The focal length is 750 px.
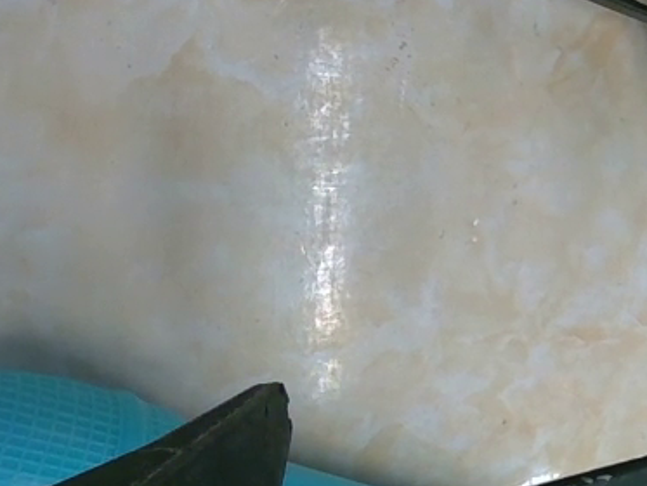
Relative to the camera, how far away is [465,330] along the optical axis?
10.44 inches

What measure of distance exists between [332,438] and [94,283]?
0.297ft

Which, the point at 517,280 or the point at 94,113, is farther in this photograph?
the point at 517,280

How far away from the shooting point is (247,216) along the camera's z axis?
227 millimetres

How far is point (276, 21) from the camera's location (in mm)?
219

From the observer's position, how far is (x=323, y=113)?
229 millimetres

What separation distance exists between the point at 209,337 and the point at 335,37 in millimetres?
94

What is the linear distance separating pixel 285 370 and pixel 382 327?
0.115ft

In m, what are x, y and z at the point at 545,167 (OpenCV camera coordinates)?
(0.079, -0.027, 0.262)

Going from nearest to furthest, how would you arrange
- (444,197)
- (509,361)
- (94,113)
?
(94,113) → (444,197) → (509,361)

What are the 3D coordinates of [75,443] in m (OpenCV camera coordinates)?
(-0.056, 0.047, 0.185)

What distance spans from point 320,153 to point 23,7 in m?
0.08

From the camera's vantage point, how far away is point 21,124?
0.20 m

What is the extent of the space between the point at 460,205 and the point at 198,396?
0.10 metres

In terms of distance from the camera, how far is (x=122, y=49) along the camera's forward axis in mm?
207

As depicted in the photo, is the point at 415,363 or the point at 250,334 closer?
the point at 250,334

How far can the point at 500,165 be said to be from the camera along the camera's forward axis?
25.5cm

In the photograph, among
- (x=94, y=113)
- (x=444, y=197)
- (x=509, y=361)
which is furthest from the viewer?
(x=509, y=361)

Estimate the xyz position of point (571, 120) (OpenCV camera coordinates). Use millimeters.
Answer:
(89, -44, 262)

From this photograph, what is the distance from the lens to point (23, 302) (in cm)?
21.1

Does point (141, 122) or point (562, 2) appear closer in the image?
point (141, 122)

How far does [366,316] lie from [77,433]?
96 mm

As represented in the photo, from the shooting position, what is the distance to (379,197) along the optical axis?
24.1 cm
